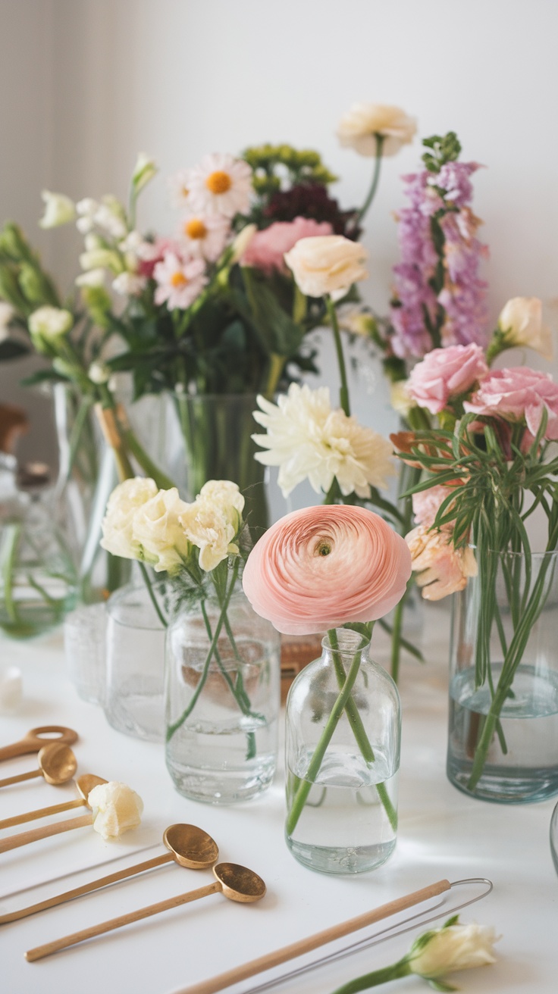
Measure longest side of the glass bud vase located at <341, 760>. I'd say 121 mm.
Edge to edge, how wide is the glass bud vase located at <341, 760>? Around 55 mm, I'd say.
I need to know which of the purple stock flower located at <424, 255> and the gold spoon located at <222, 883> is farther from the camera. The purple stock flower is the farther one.
